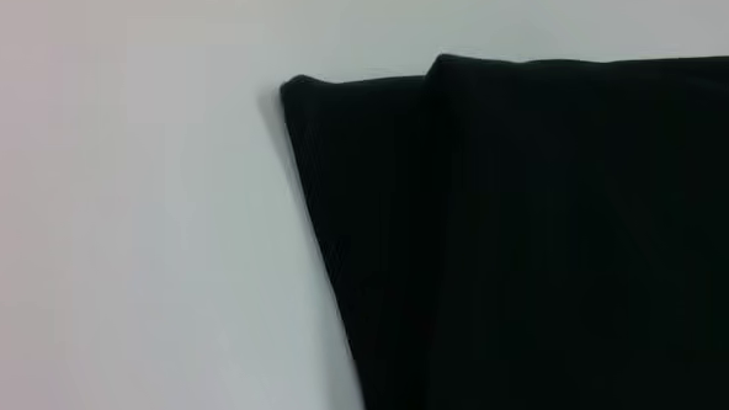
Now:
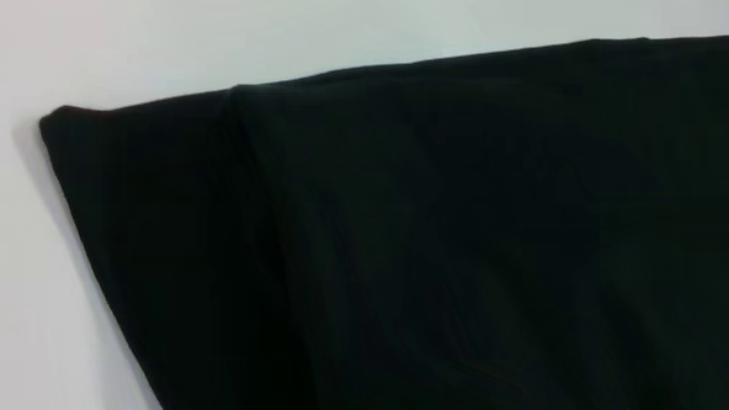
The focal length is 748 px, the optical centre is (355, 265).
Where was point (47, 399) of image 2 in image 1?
out of view
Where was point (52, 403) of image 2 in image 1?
out of view
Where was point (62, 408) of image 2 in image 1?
out of view
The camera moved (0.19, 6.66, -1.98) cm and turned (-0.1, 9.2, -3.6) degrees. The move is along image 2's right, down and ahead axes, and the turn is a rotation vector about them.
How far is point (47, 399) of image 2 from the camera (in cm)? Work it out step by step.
In image 1: out of view, so can't triangulate
Depth by eye ≈ 19.6 cm
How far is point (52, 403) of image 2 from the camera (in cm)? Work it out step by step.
In image 1: out of view, so can't triangulate
Depth by eye ≈ 19.6 cm
